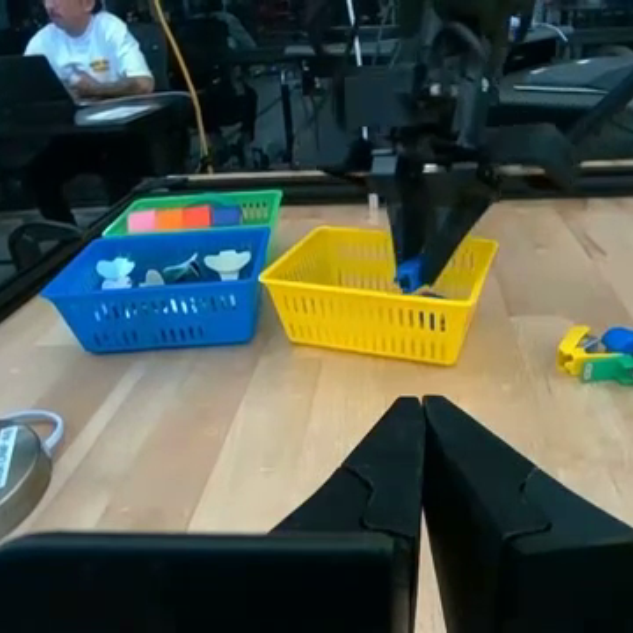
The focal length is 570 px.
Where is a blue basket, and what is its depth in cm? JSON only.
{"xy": [196, 313], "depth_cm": 40.9}
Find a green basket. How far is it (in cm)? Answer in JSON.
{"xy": [259, 203], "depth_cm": 58.7}
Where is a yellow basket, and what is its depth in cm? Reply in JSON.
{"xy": [345, 308], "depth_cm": 37.8}
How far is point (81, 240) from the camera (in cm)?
60.2
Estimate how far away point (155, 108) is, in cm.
211.6
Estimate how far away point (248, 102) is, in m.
2.921
